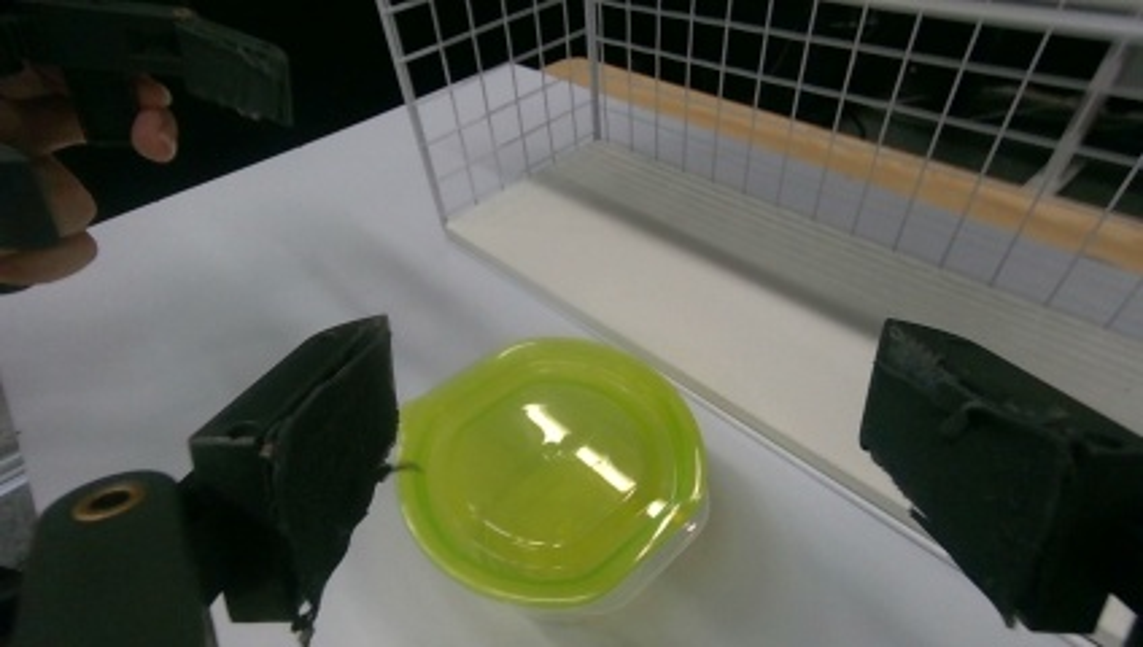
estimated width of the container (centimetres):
10.1
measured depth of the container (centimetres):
21.3
